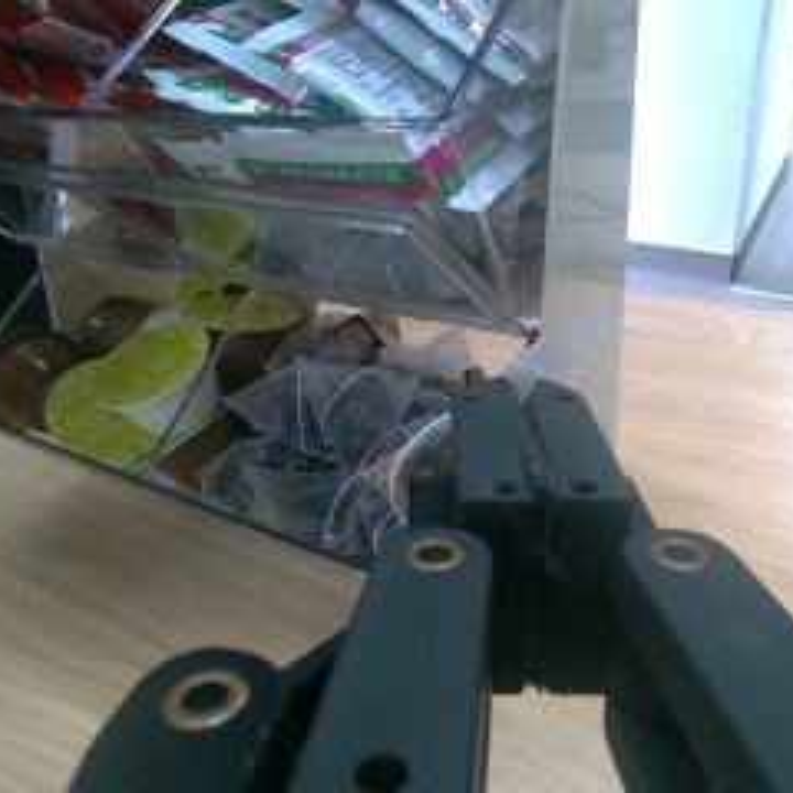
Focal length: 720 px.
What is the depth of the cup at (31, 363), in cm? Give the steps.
Real size ≈ 4.9 cm
Edges: (0, 424), (49, 330)
Apparent size = sqrt((49 - 0)^2 + (424 - 330)^2) = 106 px
Depth = focal length * real size / apparent size = 720 * 4.9 / 106 = 33.3 cm
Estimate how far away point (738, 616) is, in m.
0.062
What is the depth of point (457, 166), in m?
0.195
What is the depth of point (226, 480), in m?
0.299
